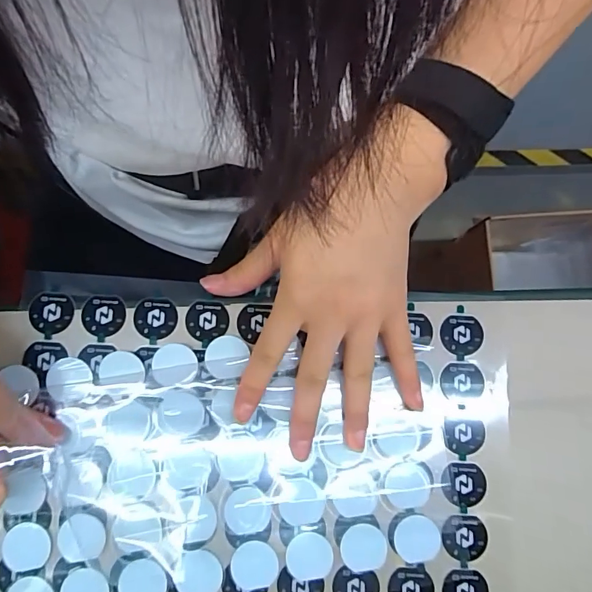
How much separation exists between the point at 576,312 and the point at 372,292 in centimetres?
20.9

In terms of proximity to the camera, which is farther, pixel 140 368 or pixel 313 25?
pixel 140 368

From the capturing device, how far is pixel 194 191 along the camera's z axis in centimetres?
29.0

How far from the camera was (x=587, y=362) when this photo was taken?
33.2 centimetres

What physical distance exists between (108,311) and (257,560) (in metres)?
0.16

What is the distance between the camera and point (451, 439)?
0.25m

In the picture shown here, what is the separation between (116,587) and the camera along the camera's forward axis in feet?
0.70

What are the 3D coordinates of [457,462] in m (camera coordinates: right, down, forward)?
(0.089, 0.092, 0.245)

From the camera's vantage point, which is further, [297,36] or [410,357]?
[410,357]

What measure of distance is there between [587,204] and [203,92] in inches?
49.15

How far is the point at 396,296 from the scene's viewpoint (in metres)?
0.23

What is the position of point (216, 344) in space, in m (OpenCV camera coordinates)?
(-0.045, 0.027, 0.244)

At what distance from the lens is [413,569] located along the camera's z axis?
0.754 feet

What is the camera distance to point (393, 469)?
23.9 centimetres

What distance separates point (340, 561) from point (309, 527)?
0.91 inches

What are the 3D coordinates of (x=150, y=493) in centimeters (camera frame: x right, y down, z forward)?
(-7.7, 10.4, 22.3)

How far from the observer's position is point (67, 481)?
0.22m

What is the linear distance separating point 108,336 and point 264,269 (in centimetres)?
9.5

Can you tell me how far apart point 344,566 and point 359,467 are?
0.05 metres

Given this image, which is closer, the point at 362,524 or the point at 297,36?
the point at 297,36

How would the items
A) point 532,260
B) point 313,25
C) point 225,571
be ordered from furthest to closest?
1. point 532,260
2. point 225,571
3. point 313,25

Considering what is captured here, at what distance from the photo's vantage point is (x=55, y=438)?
228 millimetres

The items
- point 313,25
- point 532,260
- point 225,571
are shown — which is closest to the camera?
point 313,25
